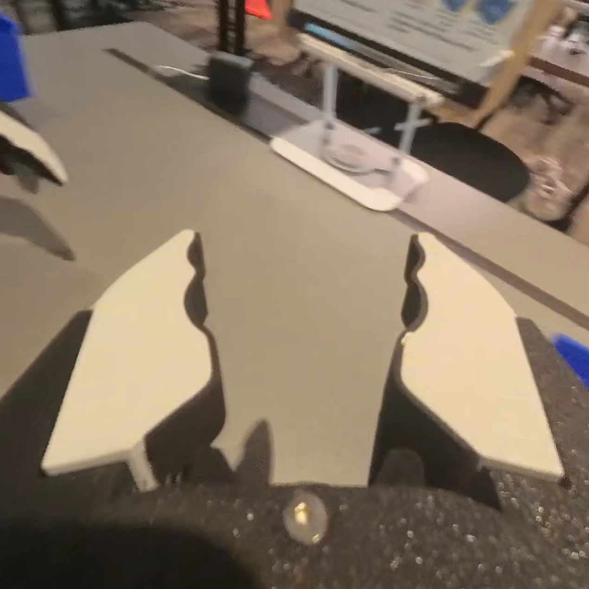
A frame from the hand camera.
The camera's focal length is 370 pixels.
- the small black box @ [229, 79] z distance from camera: 64.4 cm
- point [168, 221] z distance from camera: 45.0 cm
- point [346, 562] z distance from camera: 4.8 cm
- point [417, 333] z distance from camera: 8.4 cm
